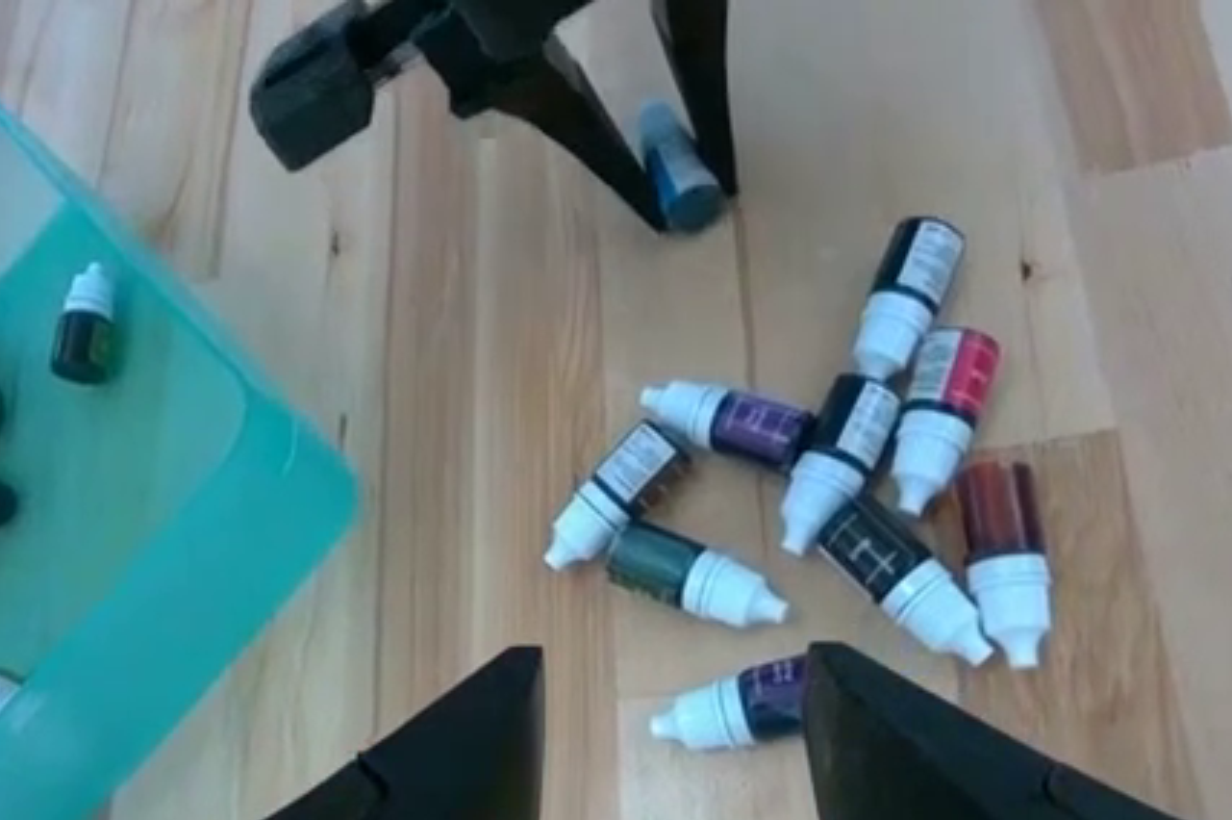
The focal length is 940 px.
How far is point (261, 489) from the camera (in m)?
0.26
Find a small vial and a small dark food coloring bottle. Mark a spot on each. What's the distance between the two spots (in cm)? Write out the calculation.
Small vial: pixel (667, 567), depth ≈ 24.2 cm
Small dark food coloring bottle: pixel (740, 422), depth ≈ 24.6 cm
Gap in the image plane ≈ 4.2 cm
Depth gap = 24.6 − 24.2 = 0.4 cm
Total distance = √(gap in the image plane² + depth gap²) = √(4.2² + 0.4²) = 4.2 cm
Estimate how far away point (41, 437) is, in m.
0.37
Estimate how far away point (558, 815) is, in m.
0.25
